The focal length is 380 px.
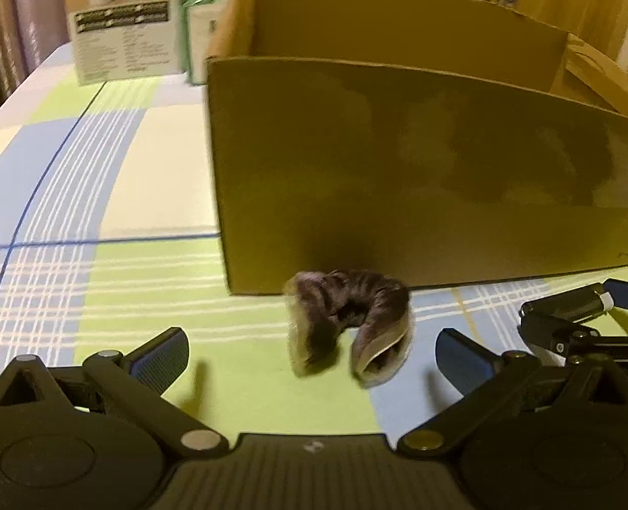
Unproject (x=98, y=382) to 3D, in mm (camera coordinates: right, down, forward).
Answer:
(-52, 31, 78)

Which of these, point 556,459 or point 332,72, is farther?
point 332,72

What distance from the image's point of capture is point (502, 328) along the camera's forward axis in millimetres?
200

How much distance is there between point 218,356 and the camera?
0.177m

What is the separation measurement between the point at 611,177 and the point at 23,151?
45.0cm

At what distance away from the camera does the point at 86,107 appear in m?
0.322

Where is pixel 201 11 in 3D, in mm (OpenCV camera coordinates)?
(-108, -231, 298)

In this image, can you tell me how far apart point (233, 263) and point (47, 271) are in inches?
5.06

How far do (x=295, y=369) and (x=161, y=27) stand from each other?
0.368 m

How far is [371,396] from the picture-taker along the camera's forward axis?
0.560 feet

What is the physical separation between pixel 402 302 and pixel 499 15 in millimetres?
297

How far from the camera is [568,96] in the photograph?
0.309m

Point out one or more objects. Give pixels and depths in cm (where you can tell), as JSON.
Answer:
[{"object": "big open cardboard box", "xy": [425, 170], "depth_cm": 14.5}, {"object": "dark brown velvet scrunchie", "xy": [349, 323]}]

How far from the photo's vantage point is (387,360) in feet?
0.564

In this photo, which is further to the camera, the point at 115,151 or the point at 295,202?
the point at 115,151

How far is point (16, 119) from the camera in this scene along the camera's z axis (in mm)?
302

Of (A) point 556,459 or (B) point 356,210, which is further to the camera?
(B) point 356,210

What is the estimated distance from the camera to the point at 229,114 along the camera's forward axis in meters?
0.119
